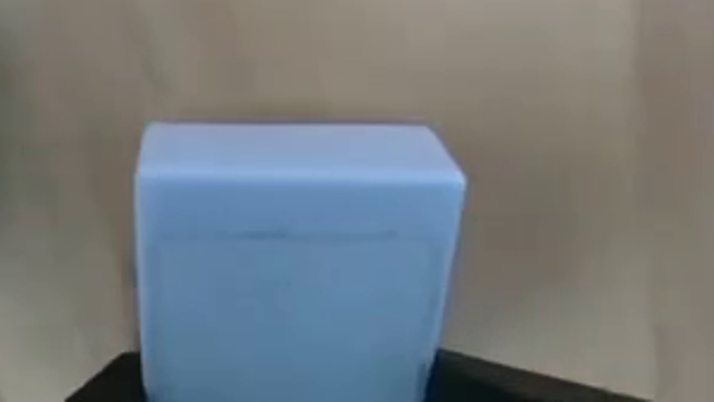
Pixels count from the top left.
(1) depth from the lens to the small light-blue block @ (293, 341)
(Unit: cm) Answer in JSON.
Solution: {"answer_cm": 8.7}
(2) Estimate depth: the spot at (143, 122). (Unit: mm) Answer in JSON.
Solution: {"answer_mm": 94}
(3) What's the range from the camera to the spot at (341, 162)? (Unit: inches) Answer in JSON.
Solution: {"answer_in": 3.3}
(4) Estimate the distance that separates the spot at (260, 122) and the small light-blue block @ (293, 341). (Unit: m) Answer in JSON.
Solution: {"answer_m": 0.028}
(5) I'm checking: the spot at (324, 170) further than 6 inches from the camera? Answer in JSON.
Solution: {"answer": false}
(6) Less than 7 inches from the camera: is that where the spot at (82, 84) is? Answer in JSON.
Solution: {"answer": true}
